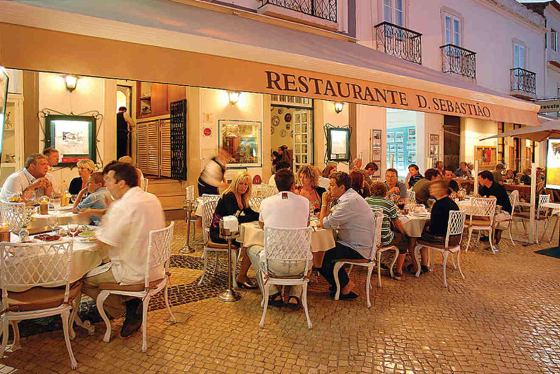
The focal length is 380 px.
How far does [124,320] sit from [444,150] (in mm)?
14422

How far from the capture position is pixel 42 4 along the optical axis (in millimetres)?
3047

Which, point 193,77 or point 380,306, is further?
point 380,306

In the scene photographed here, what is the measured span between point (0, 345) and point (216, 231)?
2.35 metres

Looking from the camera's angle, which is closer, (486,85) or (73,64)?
(73,64)

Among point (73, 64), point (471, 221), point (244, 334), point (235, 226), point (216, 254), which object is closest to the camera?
point (73, 64)

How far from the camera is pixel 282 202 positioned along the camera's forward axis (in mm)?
3859

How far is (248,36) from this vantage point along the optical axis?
4.55m

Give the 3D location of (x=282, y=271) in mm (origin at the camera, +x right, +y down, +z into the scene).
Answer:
(23, 832, 3752)

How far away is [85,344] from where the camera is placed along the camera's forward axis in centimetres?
338

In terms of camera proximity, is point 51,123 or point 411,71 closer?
point 411,71

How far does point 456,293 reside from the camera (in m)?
4.69

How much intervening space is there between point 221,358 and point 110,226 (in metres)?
1.44

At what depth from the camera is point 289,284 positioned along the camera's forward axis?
3.71 metres

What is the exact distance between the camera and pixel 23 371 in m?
2.92

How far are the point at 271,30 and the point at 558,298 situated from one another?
5.13 metres

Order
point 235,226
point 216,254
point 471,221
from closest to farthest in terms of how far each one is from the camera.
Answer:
1. point 235,226
2. point 216,254
3. point 471,221

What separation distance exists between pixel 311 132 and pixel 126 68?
28.4 ft

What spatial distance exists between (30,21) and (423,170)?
1374 centimetres

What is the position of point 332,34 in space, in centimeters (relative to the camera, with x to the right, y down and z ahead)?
(140, -409, 1019)

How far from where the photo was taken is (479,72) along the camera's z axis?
16125 millimetres

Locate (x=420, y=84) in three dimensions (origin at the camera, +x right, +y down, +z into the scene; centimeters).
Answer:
(196, -143, 531)

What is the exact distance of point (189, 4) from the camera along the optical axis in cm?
789
